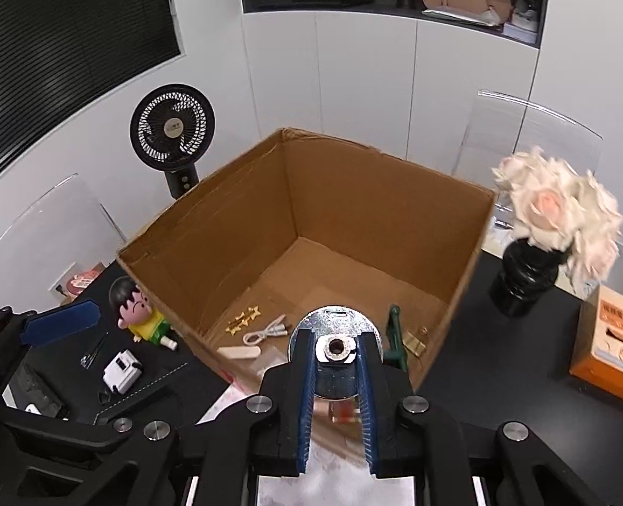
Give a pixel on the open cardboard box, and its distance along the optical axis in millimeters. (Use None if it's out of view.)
(201,217), 384 mm
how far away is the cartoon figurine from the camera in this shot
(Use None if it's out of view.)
431 mm
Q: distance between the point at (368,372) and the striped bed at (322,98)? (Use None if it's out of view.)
None
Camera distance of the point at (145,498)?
45 mm
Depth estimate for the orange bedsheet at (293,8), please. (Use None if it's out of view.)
None
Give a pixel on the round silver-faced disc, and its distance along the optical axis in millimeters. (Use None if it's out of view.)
(336,320), 131 mm
